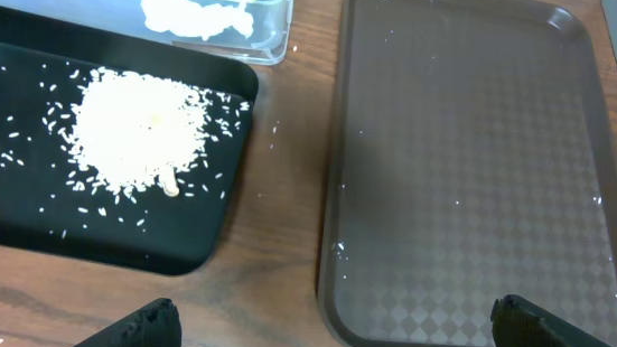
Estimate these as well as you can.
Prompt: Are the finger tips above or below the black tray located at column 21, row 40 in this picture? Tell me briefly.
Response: The finger tips appear below the black tray located at column 21, row 40 in the picture.

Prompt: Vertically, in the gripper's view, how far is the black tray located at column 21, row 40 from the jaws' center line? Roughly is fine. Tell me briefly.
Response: Should be 5cm up.

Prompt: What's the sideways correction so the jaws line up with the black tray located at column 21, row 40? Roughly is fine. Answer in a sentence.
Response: My estimate is 28cm left.

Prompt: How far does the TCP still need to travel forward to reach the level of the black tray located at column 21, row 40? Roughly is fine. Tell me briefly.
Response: Close to 28cm.

